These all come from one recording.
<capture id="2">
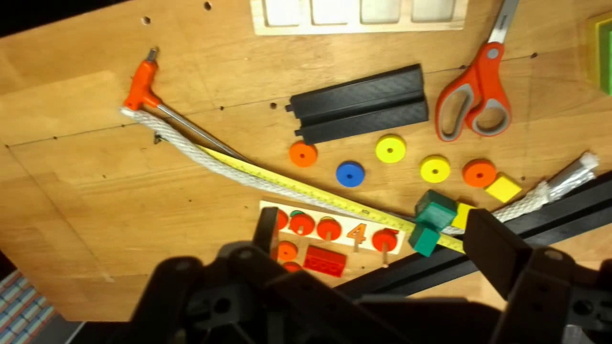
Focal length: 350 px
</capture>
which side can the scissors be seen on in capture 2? right
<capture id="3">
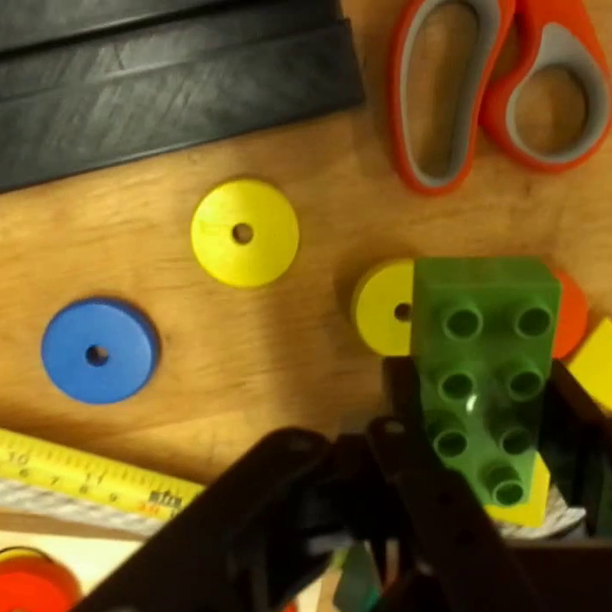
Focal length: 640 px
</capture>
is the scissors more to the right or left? right
